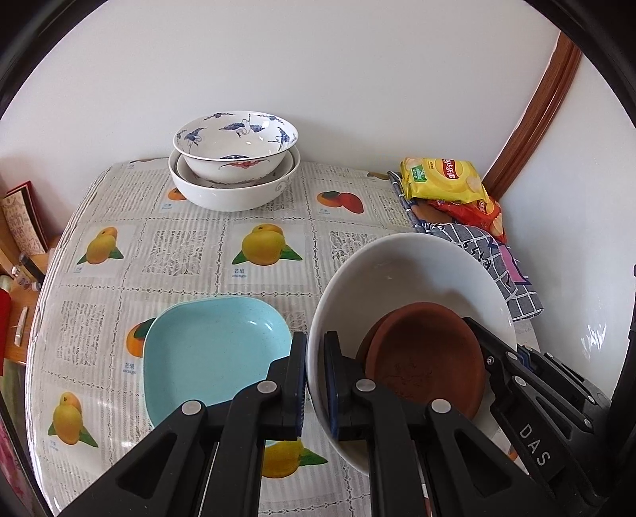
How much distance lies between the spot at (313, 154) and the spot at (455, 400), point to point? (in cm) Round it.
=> Around 47 centimetres
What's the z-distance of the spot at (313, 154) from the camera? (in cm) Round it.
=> Around 45 centimetres
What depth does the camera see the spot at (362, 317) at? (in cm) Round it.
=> Around 12 centimetres
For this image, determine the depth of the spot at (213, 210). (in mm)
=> Around 299 millimetres
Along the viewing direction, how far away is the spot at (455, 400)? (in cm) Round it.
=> Around 10 centimetres
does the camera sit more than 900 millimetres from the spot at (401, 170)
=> No
